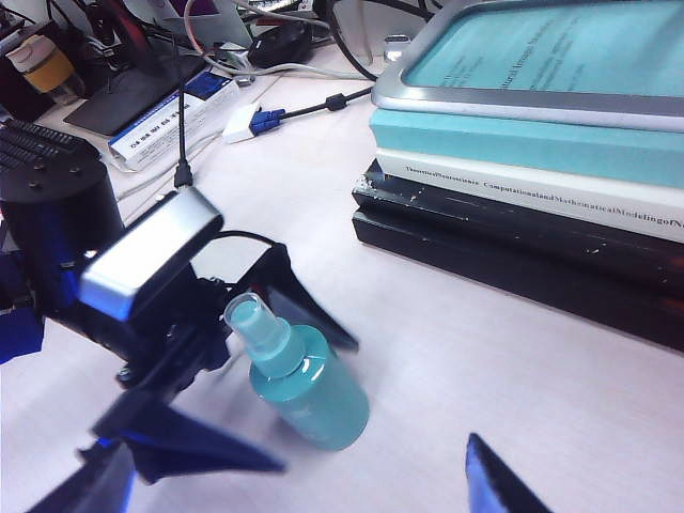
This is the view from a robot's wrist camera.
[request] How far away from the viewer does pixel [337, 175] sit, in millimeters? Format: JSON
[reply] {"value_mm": 493}
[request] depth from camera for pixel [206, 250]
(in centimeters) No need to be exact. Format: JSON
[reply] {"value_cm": 49}
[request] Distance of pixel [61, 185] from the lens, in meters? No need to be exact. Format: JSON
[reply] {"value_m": 0.23}
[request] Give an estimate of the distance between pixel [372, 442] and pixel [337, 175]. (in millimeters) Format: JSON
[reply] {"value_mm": 279}
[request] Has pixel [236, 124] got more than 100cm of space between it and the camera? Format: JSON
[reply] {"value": false}
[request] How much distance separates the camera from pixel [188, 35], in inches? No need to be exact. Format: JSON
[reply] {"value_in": 30}
